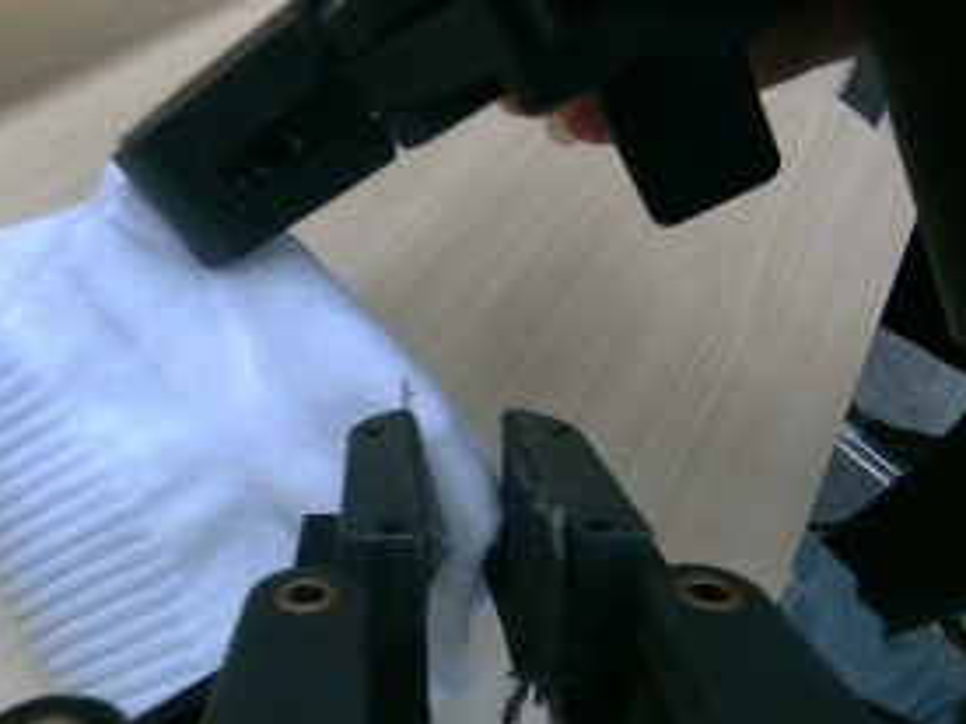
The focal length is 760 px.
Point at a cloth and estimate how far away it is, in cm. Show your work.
Position in the image: (148, 389)
Opposite edges: (0, 589), (406, 355)
Size in pixels = √((406 - 0)² + (589 - 355)²) = 469 px
Physical size ≈ 6.8 cm
Distance from the camera = focal length · physical size / size in pixels = 760 · 6.8 / 469 = 11.0 cm
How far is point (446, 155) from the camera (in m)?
0.230
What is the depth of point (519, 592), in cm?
8.7
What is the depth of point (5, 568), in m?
0.109
